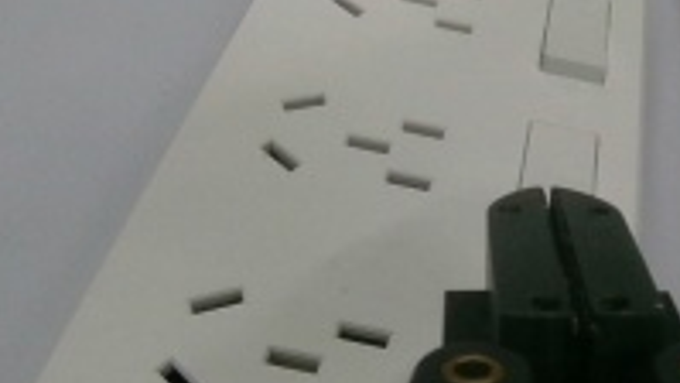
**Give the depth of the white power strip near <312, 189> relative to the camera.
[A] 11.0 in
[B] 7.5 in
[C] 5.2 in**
[C] 5.2 in

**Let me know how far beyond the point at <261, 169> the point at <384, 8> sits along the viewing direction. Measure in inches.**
1.1 in.

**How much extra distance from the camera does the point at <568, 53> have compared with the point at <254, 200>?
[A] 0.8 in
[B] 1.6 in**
[A] 0.8 in

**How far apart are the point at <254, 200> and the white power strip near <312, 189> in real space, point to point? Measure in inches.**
0.4 in.

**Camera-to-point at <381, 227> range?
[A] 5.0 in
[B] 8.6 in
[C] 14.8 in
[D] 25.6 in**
[A] 5.0 in

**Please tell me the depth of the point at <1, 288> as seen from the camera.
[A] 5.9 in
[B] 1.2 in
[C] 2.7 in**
[A] 5.9 in

